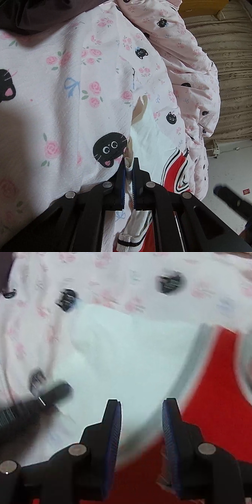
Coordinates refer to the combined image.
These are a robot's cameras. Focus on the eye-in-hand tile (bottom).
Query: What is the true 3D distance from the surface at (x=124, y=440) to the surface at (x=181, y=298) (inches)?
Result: 6.5 inches.
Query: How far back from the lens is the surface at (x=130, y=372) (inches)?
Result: 9.7 inches.
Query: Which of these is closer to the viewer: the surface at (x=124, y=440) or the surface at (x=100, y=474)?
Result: The surface at (x=100, y=474).
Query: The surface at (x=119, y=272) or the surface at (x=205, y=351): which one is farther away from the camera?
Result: The surface at (x=119, y=272).
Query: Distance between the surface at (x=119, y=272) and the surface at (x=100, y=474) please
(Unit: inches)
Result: 10.5 inches.
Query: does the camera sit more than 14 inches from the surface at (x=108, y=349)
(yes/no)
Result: No.
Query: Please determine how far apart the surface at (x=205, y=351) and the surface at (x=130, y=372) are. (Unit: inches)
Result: 3.2 inches.
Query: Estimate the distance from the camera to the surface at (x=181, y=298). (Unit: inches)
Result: 9.6 inches.
